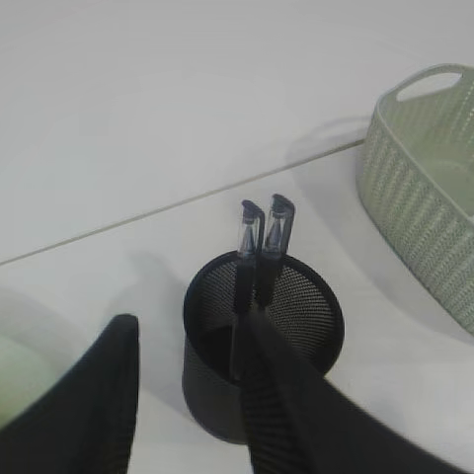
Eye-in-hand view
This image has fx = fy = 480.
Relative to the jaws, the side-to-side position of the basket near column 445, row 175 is 9.5 in to the right.
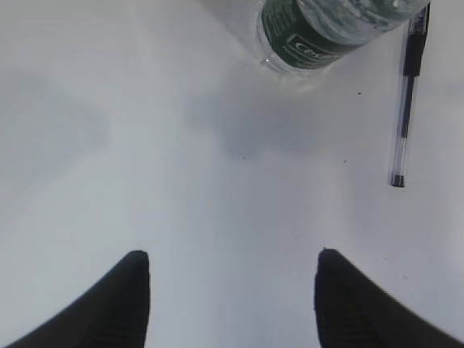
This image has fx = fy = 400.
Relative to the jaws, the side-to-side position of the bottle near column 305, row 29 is 1.5 in to the right.
